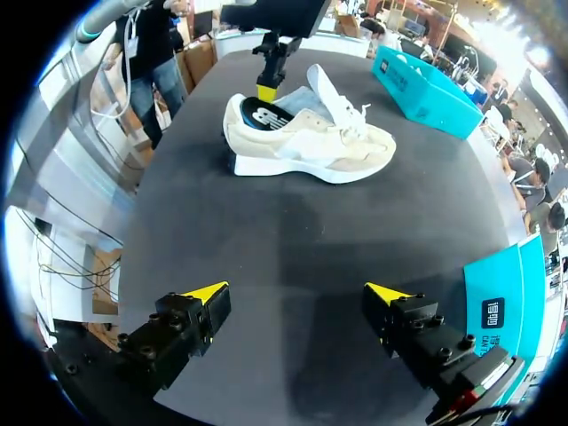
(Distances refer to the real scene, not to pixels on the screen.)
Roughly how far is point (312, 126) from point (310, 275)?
197 mm

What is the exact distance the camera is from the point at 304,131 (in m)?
0.225

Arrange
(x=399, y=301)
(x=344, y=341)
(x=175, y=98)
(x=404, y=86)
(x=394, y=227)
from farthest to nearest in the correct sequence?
1. (x=175, y=98)
2. (x=404, y=86)
3. (x=394, y=227)
4. (x=344, y=341)
5. (x=399, y=301)

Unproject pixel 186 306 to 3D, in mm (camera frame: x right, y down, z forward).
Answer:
(-50, 40, 67)

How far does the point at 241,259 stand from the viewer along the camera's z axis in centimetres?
24.4

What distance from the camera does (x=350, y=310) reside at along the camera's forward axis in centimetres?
22.4

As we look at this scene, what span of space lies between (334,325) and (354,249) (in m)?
0.111

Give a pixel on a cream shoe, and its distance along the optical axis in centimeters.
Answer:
(311, 146), 24.3 centimeters

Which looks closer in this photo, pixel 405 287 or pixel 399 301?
pixel 399 301

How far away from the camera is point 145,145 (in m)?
1.251

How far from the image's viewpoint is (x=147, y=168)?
0.300 metres

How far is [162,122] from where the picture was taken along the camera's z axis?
128.7cm

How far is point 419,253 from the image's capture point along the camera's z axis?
0.850 feet

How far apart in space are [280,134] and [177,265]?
239mm

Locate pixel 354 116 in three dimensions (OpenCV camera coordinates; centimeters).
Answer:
(8.4, -14.8, 23.4)

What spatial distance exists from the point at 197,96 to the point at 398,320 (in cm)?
63.5

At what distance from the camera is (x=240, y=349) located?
19.4cm

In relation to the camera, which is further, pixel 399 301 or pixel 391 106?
pixel 391 106
